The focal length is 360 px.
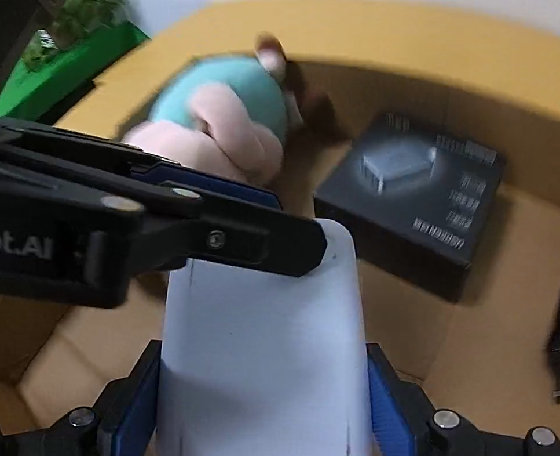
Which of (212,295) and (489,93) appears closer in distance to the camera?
(212,295)

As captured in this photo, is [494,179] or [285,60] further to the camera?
[285,60]

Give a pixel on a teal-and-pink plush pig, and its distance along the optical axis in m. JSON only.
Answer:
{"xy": [224, 123], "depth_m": 0.212}

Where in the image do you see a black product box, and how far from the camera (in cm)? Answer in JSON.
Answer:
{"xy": [423, 191], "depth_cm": 20.0}

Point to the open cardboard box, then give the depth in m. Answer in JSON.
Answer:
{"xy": [550, 127], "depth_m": 0.180}

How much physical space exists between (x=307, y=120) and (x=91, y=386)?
26.9 cm

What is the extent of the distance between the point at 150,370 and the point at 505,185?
27.0 centimetres

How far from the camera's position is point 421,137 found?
0.227 metres

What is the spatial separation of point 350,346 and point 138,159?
98 millimetres

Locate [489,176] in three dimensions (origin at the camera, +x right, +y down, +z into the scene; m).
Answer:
(0.134, -0.035, 0.198)

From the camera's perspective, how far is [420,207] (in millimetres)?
194

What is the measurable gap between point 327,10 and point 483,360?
2.084 ft

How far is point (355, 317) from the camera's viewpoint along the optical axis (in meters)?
0.106

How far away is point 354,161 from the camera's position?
224 mm

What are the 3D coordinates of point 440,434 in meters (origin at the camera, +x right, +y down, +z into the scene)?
(0.037, 0.046, 0.064)

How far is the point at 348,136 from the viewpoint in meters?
0.295

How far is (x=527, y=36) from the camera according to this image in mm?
432

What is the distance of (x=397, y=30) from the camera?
0.476 meters

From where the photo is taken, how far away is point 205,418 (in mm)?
87

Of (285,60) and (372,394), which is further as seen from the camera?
(285,60)

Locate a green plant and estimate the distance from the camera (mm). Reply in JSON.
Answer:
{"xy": [81, 24], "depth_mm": 812}
